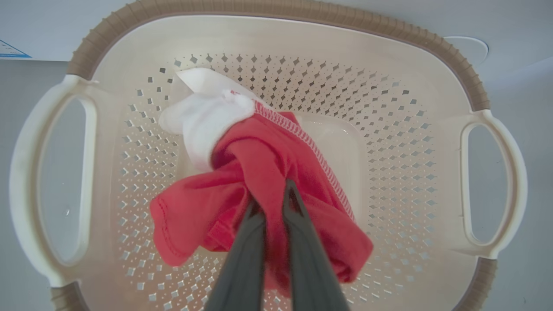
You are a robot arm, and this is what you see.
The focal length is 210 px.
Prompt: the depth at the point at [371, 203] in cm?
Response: 20.8 cm

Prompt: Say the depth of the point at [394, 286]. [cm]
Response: 16.7 cm

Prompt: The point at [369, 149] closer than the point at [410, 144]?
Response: Nope

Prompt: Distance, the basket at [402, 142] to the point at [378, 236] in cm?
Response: 9.0 cm

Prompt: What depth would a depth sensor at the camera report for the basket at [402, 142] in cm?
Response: 18.4 cm

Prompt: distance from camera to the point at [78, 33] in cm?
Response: 15.1 cm

